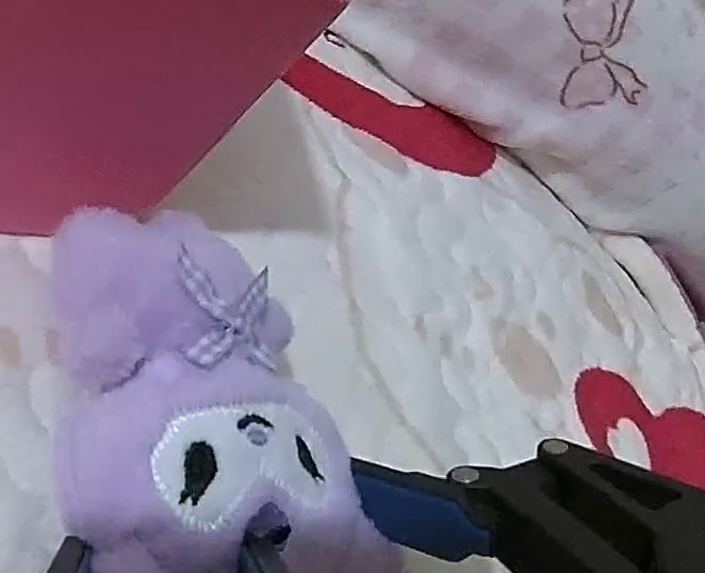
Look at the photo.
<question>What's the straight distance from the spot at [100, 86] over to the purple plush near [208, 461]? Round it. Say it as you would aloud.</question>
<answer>Eight centimetres</answer>
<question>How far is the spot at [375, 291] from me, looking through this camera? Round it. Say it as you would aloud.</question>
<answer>Twenty-nine centimetres</answer>
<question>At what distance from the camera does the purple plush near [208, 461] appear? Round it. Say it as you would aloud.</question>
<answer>Sixteen centimetres</answer>
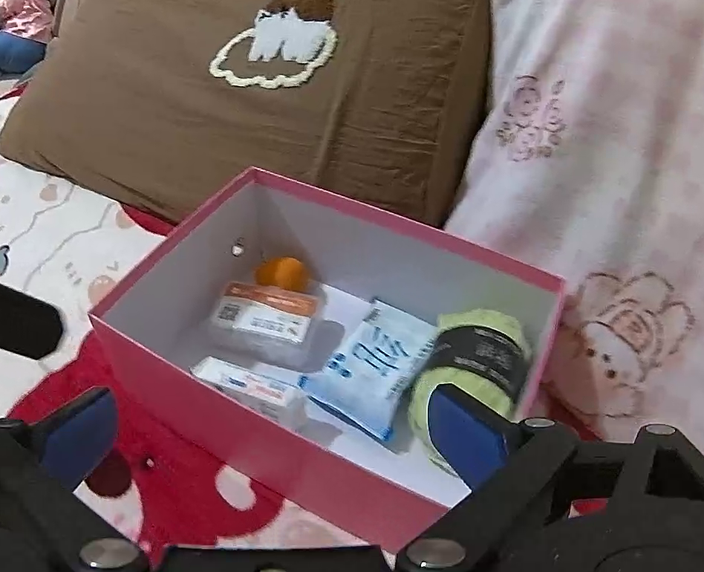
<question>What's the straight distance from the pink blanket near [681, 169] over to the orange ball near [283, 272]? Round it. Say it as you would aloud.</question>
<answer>Thirty-four centimetres</answer>
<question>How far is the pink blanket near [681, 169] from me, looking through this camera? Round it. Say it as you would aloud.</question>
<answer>Thirty-three centimetres</answer>
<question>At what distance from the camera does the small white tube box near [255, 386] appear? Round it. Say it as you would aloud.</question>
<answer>Thirty-nine centimetres</answer>
